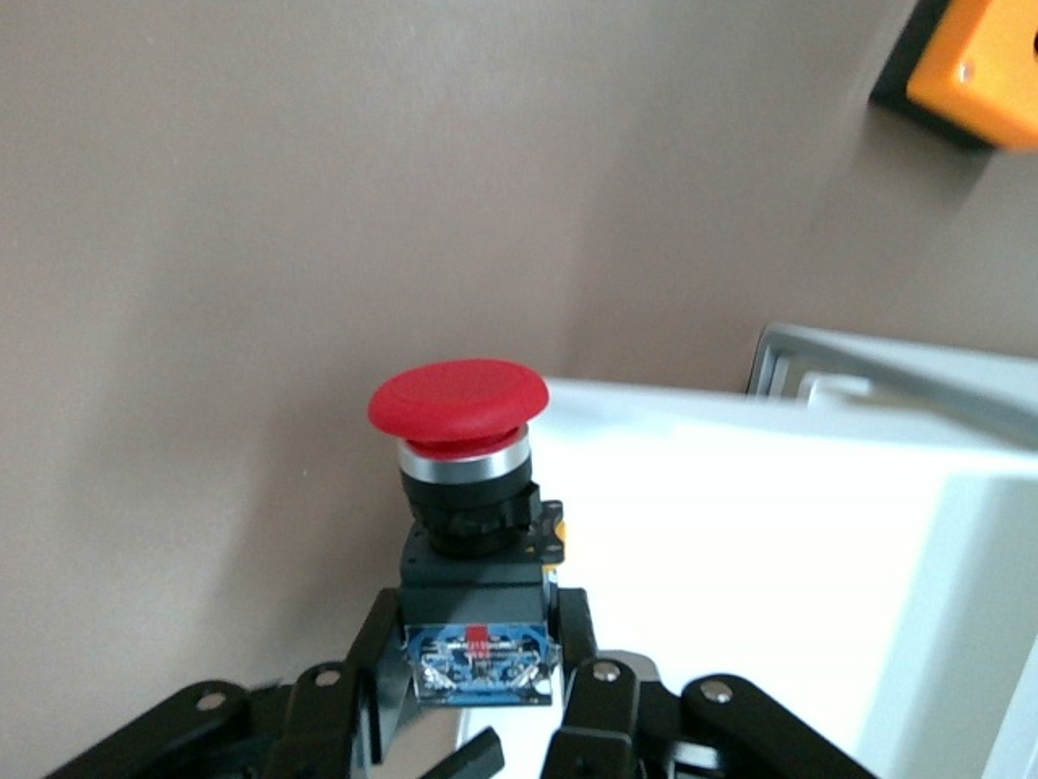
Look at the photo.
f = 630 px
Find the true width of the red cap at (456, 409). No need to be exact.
4 centimeters
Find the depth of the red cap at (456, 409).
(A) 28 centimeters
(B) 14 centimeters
B
